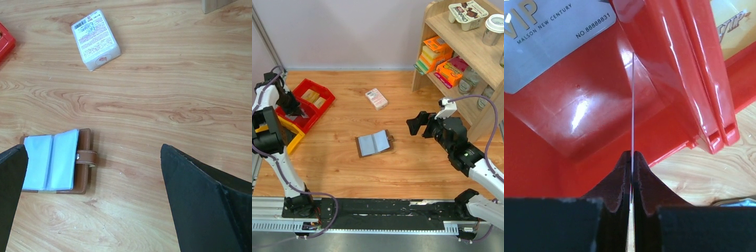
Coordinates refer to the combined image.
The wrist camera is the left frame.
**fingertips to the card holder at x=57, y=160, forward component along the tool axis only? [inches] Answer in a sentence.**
In the pointing direction, the distance still to close between the jaws and the card holder at x=57, y=160 is 4.4 in.

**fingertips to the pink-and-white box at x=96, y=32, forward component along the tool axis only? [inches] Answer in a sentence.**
In the pointing direction, the distance still to close between the jaws and the pink-and-white box at x=96, y=32 is 12.8 in.

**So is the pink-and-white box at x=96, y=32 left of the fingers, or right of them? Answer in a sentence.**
Horizontally, the pink-and-white box at x=96, y=32 is offset from the gripper to the right.

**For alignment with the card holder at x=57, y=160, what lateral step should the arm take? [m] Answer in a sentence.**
I need to move sideways to line up with the card holder at x=57, y=160, and the move is 0.054 m left.

